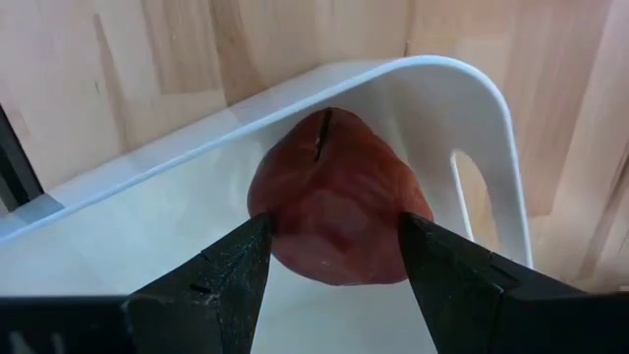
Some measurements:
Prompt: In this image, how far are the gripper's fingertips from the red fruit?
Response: 1.7 cm

